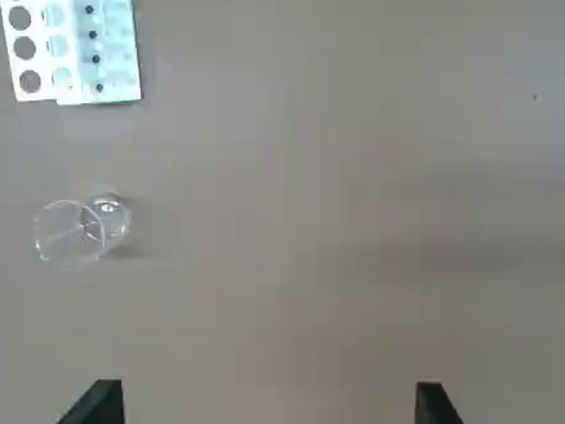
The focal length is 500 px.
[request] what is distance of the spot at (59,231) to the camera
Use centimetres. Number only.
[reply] 63.6
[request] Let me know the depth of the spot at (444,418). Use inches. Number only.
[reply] 4.5
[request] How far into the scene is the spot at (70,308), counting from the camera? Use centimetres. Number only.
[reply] 65.1
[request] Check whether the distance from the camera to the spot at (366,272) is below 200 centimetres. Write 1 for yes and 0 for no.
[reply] 1
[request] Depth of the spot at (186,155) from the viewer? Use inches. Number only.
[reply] 24.2
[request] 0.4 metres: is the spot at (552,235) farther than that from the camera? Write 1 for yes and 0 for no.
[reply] 1
